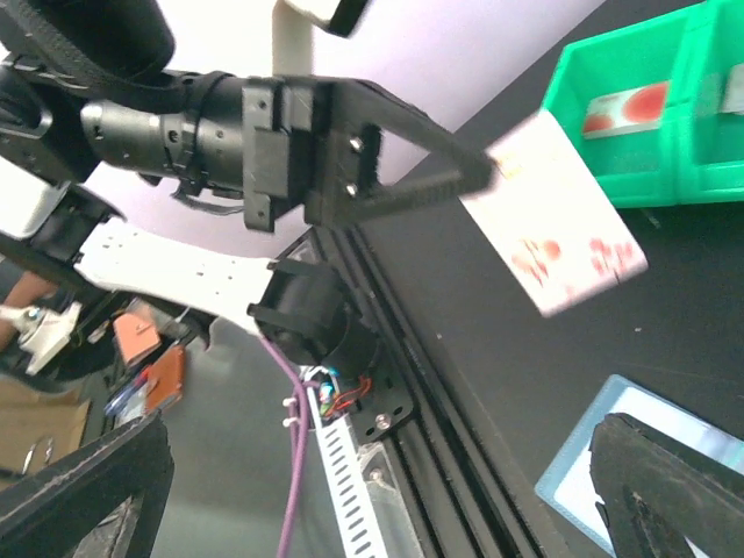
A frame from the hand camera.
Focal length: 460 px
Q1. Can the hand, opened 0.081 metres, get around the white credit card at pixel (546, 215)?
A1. Yes

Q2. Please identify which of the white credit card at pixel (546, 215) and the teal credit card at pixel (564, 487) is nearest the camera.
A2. The white credit card is closest.

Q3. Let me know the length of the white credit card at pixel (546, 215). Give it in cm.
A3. Approximately 8.7 centimetres.

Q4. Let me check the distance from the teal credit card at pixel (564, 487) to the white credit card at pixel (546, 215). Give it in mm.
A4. Around 207 millimetres.

